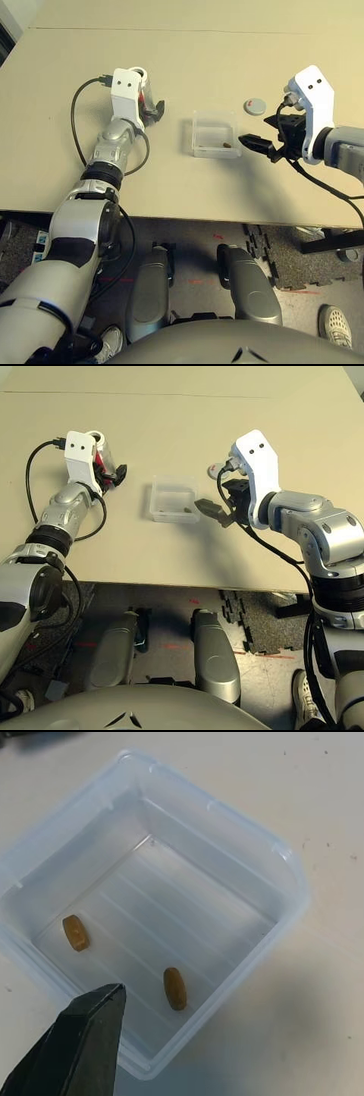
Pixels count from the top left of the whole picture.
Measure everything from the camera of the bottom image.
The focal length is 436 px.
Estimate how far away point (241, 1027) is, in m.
0.197
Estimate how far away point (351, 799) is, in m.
0.245
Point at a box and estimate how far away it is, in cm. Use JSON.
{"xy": [37, 875], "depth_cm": 20.4}
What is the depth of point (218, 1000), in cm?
18.6
